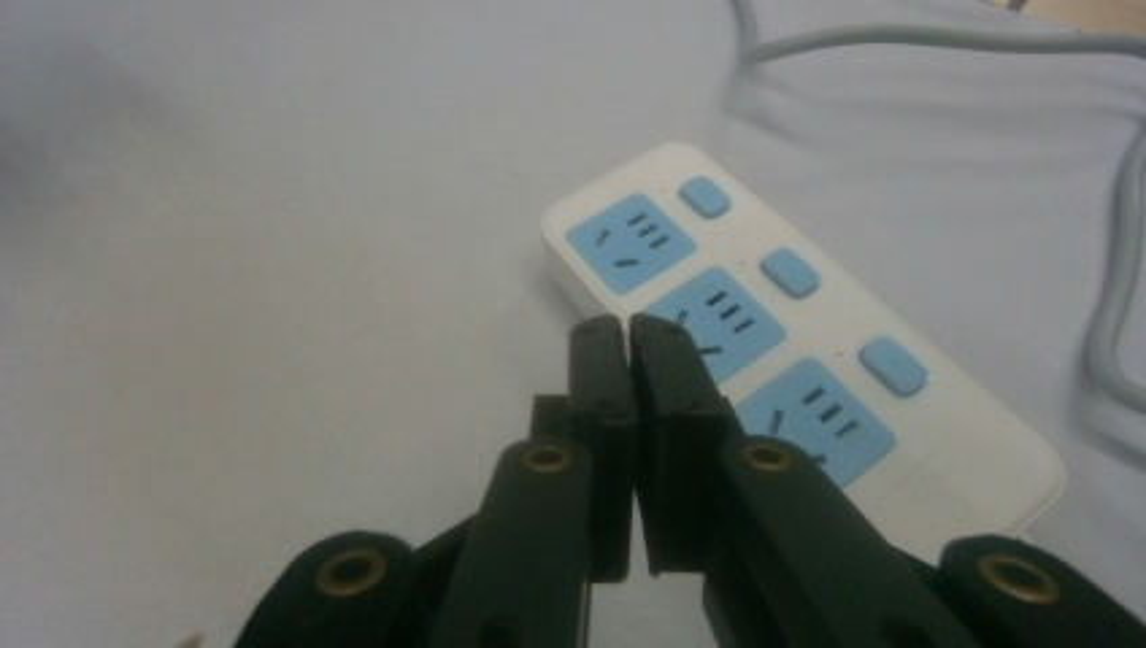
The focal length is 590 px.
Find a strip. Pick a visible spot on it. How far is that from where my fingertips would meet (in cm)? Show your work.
Where the fingertips would meet: pixel (618, 358), depth ≈ 11.2 cm
Strip: pixel (812, 330), depth ≈ 17.9 cm
Forward = object depth − fingertip depth = 17.9 − 11.2 = 6.7 cm
Right of the fingertips ≈ 6.5 cm
Down from the fingertips ≈ -0.4 cm
Total distance = √(forward² + right² + down²) = √(6.7² + 6.5² + (-0.4)²) = 9.3 cm
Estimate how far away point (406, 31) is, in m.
0.329
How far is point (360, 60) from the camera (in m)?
0.317
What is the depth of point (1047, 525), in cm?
17.4
